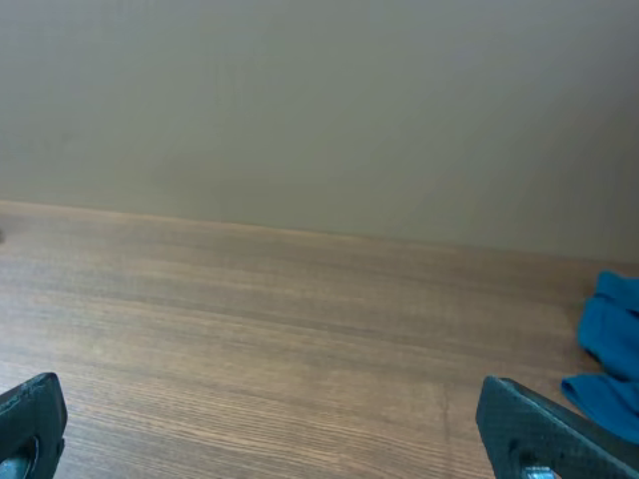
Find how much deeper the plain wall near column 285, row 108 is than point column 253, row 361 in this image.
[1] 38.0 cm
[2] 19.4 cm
2
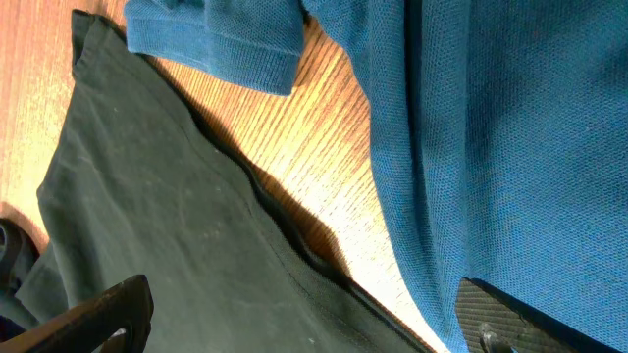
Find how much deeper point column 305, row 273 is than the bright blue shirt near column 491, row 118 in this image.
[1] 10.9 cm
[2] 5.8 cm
2
